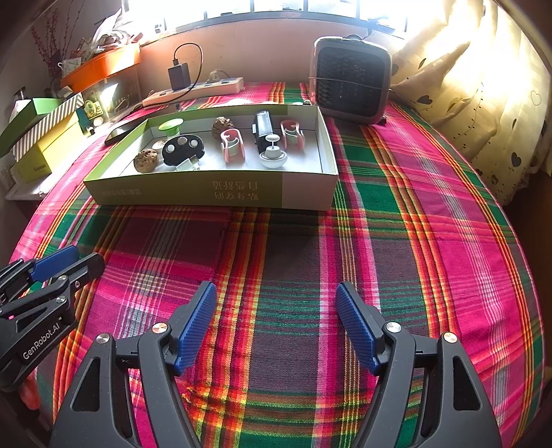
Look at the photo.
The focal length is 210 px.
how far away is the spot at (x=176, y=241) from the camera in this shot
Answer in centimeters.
14.7
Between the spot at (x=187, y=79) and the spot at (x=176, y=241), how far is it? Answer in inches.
18.3
